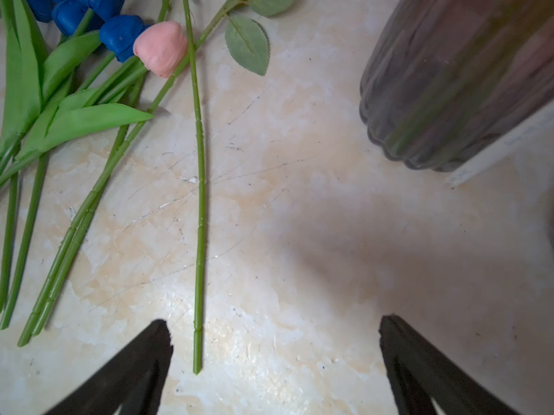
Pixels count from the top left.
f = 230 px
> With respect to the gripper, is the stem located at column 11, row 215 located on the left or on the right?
left
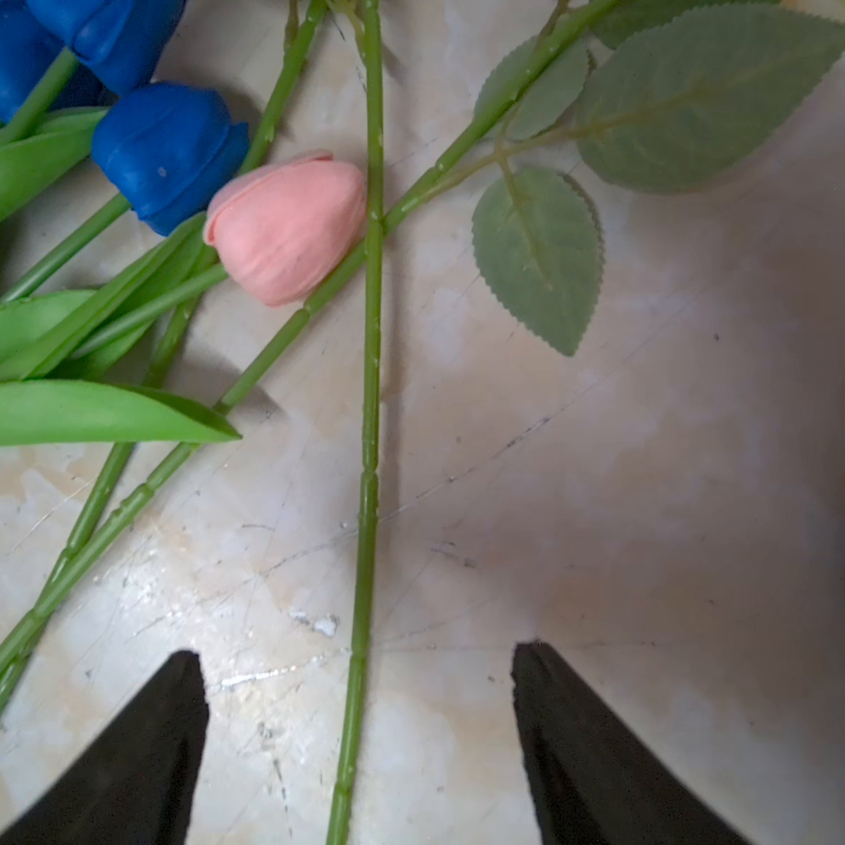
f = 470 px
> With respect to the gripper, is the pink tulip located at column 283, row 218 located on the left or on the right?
left
